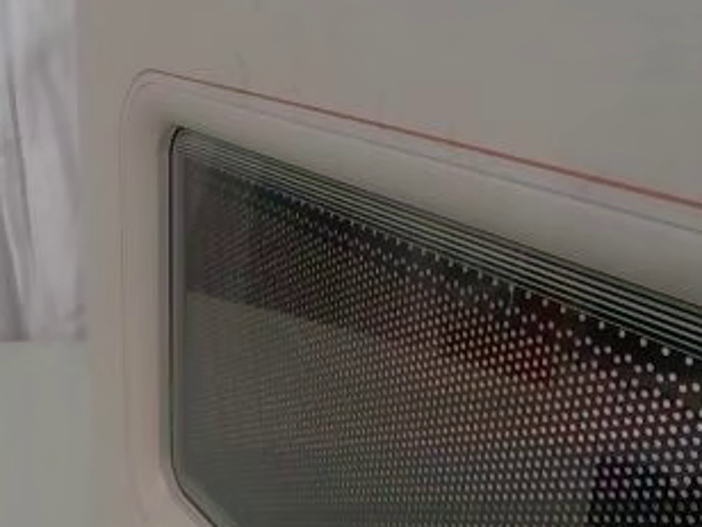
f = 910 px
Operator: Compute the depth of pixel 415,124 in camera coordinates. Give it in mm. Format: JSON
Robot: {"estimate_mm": 183}
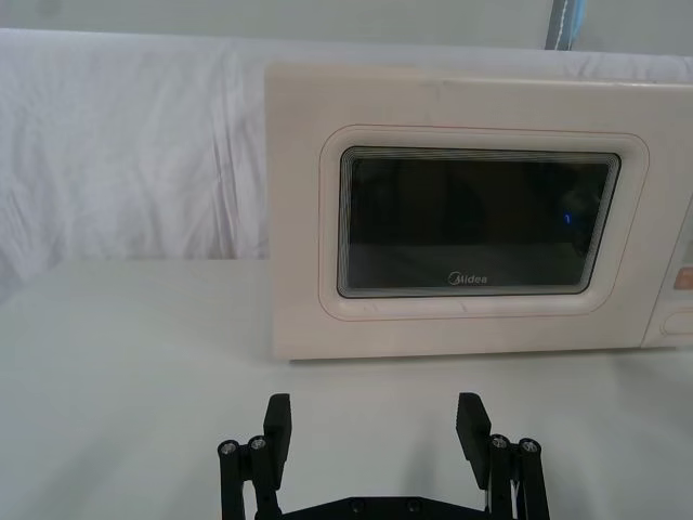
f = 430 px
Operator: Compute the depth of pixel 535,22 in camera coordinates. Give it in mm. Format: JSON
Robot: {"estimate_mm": 854}
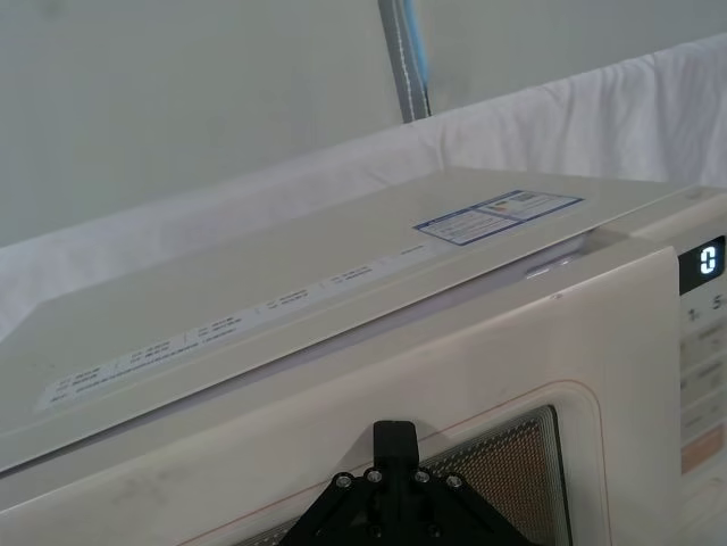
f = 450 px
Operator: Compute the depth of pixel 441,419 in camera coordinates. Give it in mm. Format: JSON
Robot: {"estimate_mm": 184}
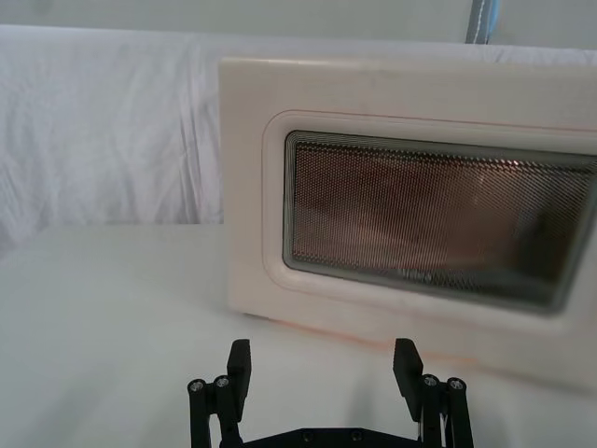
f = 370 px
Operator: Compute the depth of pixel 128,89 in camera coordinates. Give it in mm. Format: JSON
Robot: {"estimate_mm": 605}
